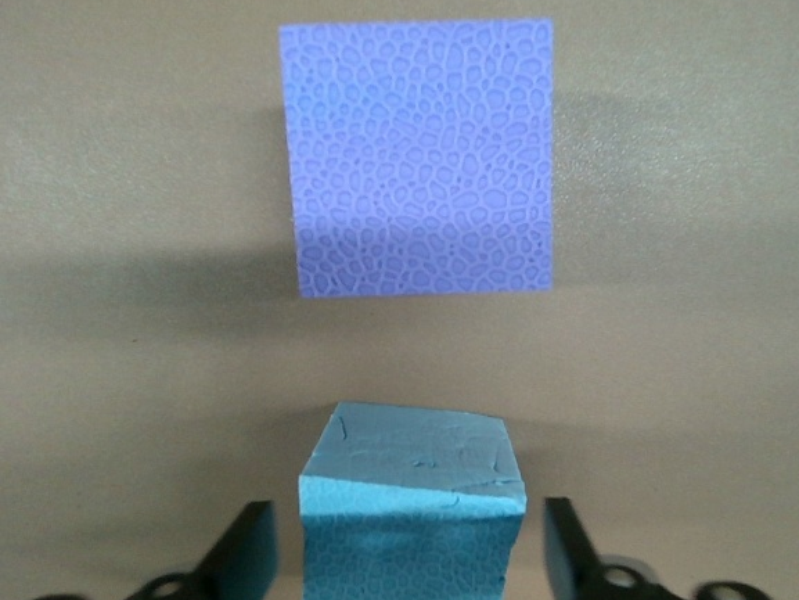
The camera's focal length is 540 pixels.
Q1. What's the lateral misalignment of the square-on blue block @ 420,121 relative to the jaws?
A1. right: 0.5cm

